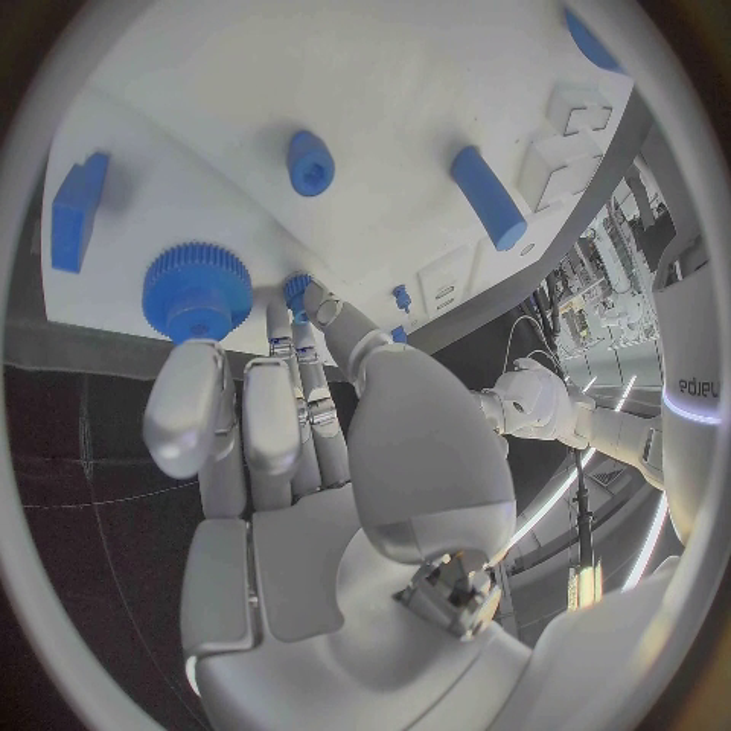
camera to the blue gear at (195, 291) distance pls 7.6 cm
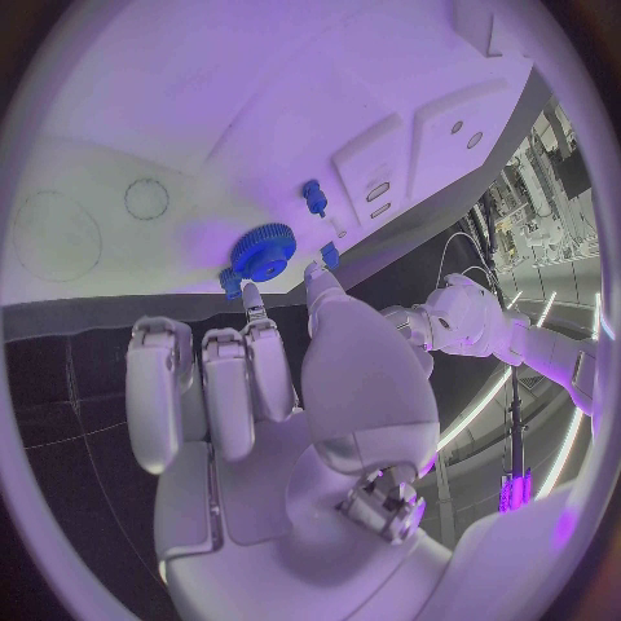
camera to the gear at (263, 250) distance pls 13.6 cm
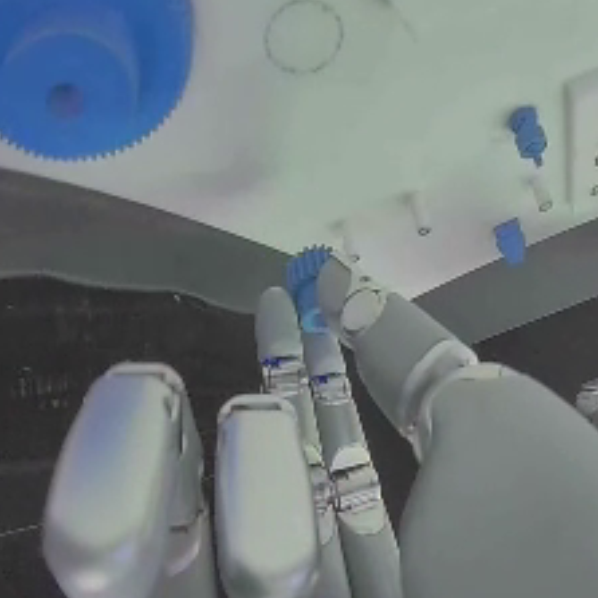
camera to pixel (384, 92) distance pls 13.0 cm
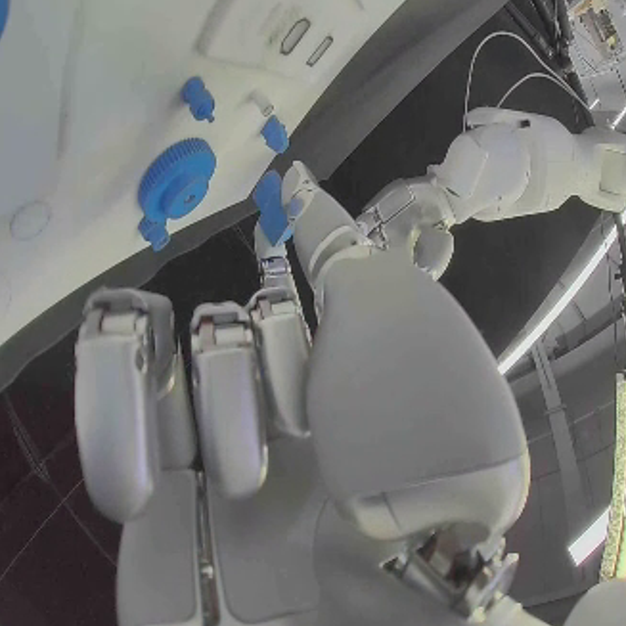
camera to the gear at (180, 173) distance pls 14.9 cm
